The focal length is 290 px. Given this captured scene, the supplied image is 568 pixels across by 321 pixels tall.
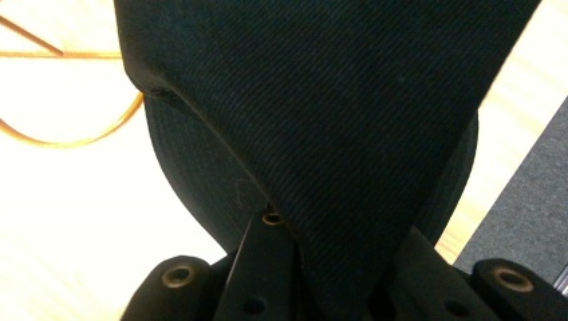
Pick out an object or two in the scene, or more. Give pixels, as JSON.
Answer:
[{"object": "hat", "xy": [322, 114]}]

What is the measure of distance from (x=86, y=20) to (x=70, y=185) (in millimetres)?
142

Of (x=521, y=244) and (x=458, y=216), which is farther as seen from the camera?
(x=521, y=244)

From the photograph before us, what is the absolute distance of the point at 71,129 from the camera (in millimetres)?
243

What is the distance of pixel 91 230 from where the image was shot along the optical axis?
0.239 meters

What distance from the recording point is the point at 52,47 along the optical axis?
23.9cm

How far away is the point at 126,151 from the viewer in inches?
9.55

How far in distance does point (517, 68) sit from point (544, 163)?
2.729 feet

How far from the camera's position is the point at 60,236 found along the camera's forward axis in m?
0.239

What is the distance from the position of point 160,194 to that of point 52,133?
10.5 centimetres

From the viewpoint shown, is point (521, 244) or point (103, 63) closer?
point (103, 63)

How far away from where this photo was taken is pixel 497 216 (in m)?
0.851

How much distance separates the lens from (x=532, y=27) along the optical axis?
0.251 m

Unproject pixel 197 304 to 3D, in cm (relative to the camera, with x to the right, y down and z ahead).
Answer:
(-1.6, 2.8, 5.6)

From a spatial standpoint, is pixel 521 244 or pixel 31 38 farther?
pixel 521 244

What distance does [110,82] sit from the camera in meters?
0.246

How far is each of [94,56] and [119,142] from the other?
0.078 m

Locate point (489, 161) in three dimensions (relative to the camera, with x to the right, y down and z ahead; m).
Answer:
(0.175, 0.000, 0.245)
